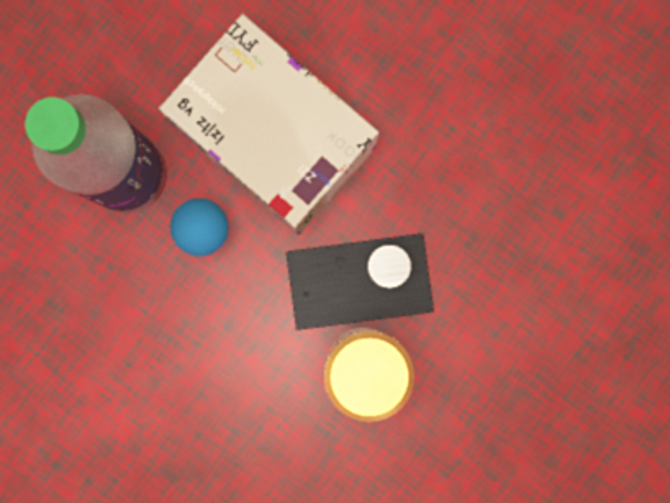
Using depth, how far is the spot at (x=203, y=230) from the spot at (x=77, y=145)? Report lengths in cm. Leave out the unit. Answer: 12
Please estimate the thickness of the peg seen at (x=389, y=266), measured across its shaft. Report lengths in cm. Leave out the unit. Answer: 3
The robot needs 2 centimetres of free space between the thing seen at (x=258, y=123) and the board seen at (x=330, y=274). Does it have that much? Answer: no
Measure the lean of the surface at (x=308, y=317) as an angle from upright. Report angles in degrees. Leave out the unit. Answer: 90
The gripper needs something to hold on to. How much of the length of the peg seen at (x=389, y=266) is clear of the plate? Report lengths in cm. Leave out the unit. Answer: 3
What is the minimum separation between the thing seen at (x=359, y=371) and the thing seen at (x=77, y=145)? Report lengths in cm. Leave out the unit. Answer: 17
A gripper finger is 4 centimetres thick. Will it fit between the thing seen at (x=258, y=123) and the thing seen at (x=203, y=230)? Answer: no
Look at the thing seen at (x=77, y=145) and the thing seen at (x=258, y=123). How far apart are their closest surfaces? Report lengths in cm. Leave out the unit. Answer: 2
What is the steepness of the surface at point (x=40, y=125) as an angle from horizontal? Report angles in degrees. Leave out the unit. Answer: 0
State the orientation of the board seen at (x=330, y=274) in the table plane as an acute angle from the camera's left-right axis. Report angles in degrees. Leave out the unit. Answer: 8
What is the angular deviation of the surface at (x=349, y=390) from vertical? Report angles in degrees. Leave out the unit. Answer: 90
